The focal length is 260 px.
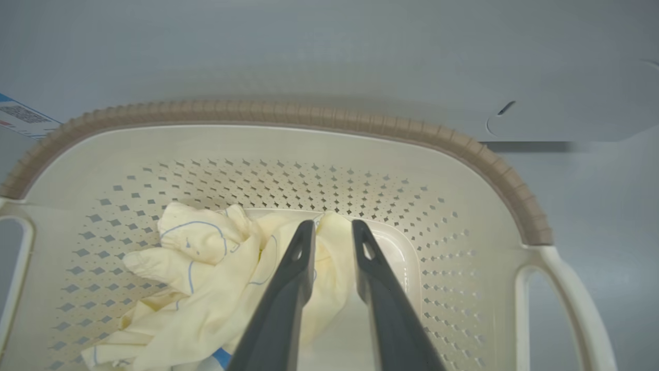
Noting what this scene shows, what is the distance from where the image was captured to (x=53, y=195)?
5.73 inches

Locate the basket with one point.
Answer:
(309,113)

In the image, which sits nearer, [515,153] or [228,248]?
[228,248]

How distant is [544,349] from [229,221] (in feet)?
1.059

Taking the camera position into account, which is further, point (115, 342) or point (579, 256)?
point (579, 256)

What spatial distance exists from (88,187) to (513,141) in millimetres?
372

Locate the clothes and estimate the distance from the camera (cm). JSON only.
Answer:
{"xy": [205, 259], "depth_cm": 19.5}

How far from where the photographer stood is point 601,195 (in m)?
0.268

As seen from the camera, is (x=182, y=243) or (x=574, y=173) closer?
(x=182, y=243)

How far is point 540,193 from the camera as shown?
262 millimetres

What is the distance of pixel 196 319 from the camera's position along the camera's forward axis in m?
0.158

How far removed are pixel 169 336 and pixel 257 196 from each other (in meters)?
0.109

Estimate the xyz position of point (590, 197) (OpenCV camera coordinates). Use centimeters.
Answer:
(28.8, 1.3, 26.6)

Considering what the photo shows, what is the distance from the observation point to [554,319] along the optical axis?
0.779 feet

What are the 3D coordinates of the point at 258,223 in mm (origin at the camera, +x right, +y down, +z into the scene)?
(-58, 31, 207)

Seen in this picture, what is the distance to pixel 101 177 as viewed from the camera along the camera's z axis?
162 millimetres

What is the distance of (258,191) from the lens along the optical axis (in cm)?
19.8

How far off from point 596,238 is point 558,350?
126 millimetres

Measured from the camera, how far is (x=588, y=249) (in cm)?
25.5
